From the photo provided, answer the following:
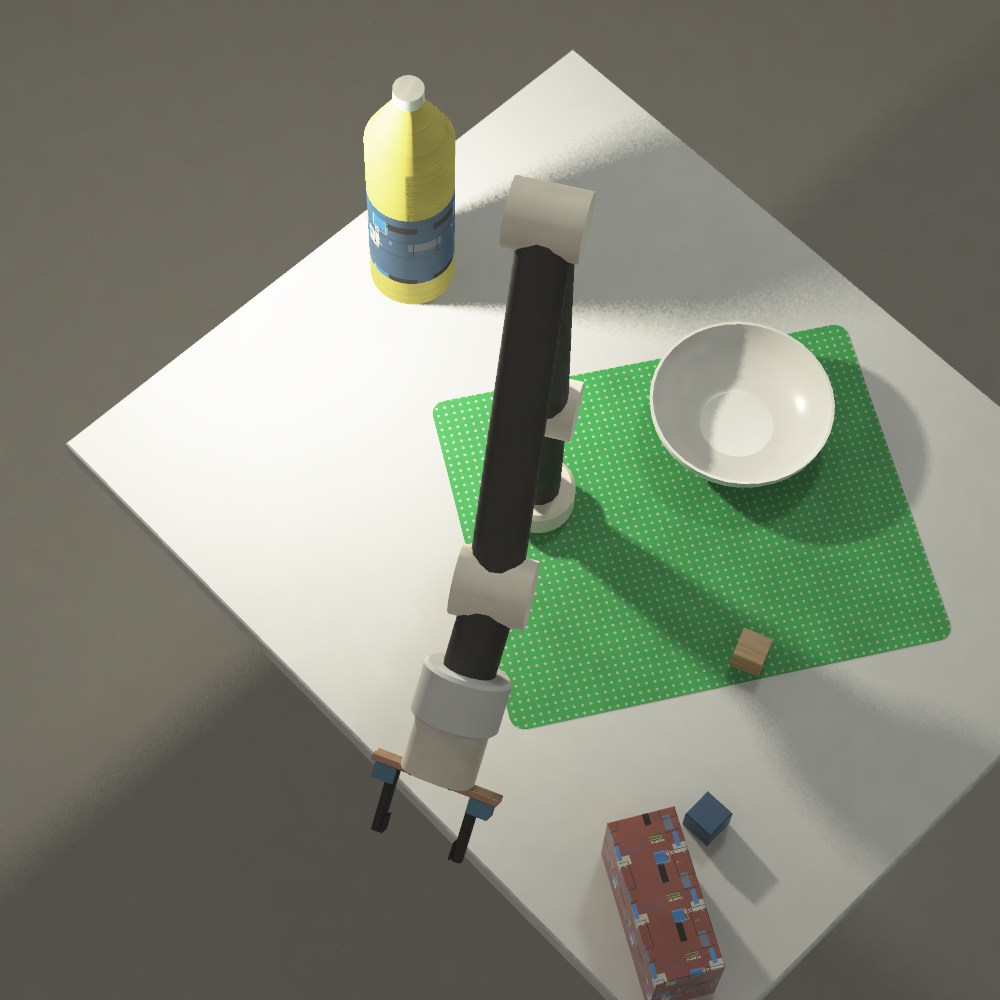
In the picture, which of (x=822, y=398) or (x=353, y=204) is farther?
(x=353, y=204)

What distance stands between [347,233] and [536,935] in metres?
1.031

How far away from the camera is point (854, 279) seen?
3.412m

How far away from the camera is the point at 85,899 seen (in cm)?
296.2

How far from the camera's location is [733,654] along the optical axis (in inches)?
85.41

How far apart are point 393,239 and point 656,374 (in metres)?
0.295

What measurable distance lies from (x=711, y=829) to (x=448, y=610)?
1.466 feet

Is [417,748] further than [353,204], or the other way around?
[353,204]

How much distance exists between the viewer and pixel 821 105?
3553mm

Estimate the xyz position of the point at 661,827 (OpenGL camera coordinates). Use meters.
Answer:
(0.144, -0.292, -2.026)

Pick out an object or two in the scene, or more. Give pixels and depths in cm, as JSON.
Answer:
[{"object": "box", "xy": [661, 907], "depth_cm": 199.4}, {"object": "bottle", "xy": [410, 195], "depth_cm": 218.8}]

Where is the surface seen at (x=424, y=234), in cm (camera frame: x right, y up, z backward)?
(-7.5, 26.3, -225.3)

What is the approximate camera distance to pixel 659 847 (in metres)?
2.018

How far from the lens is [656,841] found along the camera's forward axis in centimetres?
202.0

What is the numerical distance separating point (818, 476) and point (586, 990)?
935 mm

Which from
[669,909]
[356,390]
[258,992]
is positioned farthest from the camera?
[258,992]

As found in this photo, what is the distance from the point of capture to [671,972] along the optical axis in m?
1.968

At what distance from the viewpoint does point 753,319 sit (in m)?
2.369
